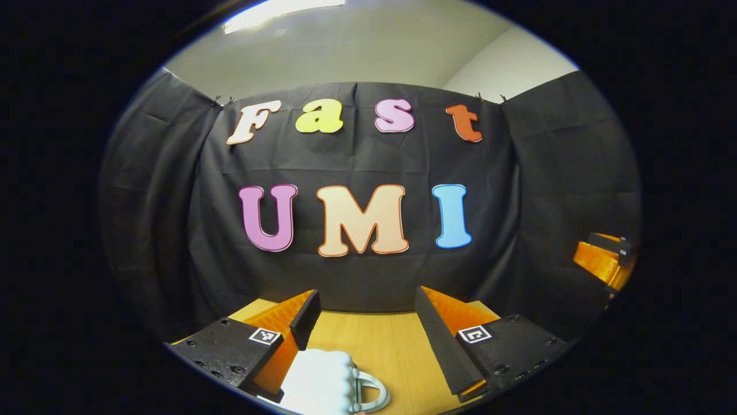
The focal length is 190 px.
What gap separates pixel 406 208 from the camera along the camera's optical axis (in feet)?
2.31

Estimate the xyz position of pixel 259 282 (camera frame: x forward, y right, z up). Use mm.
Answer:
(686, -498, -371)

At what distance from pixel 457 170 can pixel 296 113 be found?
0.82 metres

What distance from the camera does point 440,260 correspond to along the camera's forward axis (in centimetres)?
68.0

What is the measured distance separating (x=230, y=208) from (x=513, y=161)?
1402 mm

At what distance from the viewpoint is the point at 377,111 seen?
2.452ft

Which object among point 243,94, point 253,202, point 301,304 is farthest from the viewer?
point 243,94

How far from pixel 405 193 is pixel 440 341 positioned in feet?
2.17

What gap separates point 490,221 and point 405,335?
2.060 ft

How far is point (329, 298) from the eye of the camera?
0.69m

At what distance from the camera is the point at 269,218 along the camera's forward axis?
686mm

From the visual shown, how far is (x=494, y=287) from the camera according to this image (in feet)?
2.18

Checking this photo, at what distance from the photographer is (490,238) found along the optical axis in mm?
676

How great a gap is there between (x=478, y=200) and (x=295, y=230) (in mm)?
772

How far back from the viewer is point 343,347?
444 millimetres

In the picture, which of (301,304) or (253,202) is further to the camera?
(253,202)

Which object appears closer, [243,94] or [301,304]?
[301,304]

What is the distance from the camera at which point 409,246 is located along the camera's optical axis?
2.248 feet

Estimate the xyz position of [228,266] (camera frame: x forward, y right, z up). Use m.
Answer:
(0.686, -0.692, -0.313)

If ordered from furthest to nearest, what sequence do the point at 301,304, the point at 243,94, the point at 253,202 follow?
the point at 243,94, the point at 253,202, the point at 301,304

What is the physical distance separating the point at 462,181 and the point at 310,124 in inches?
29.28

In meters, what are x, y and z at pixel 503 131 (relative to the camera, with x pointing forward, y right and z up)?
(0.691, 0.719, 0.478)
